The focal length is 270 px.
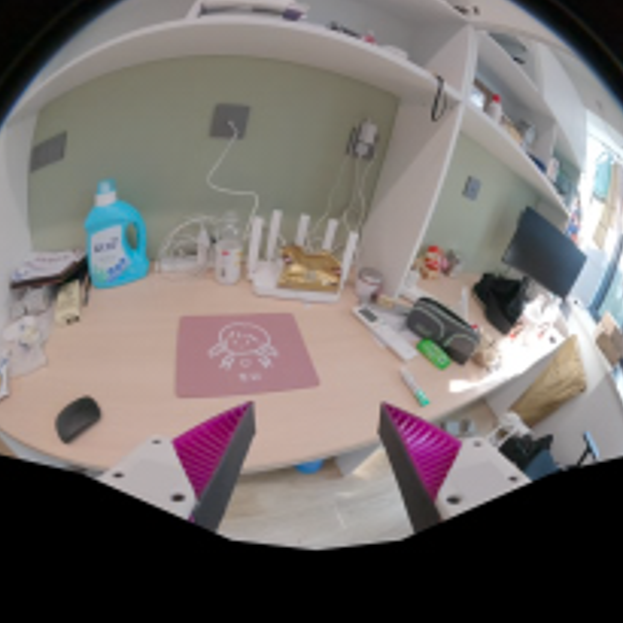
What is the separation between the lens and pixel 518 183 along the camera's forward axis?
911 millimetres

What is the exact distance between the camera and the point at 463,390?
53.5 cm

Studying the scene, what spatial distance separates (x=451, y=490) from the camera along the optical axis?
0.07 m

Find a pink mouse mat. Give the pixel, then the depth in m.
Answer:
(244, 354), 0.498 m

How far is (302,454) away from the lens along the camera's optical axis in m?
0.36

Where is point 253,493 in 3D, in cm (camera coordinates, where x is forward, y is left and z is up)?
(89.1, 24.3, -75.6)

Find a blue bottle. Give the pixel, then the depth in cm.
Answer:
(113, 238), 48.5 cm

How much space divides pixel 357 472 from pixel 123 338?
1.10 meters

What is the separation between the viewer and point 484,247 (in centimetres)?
110.4

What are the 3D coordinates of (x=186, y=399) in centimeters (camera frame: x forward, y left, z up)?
(38.9, 20.6, -14.6)

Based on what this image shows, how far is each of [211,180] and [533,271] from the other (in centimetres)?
147.4

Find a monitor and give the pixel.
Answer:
[545,253]

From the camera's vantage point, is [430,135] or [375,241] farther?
[375,241]

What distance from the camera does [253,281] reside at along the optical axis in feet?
2.15

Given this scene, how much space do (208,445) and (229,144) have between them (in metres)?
0.68

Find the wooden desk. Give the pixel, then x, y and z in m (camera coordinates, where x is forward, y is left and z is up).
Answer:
(144, 351), at (0.437, 0.324, -0.077)

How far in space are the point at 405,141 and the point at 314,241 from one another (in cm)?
41.8

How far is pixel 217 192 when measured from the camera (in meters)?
0.63

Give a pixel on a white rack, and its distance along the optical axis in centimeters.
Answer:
[268,281], 66.2 centimeters

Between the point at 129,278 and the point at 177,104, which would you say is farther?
the point at 129,278

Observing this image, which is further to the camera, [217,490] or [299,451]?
[299,451]

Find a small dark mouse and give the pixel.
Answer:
(80, 417)

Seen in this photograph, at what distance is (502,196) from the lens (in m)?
0.93
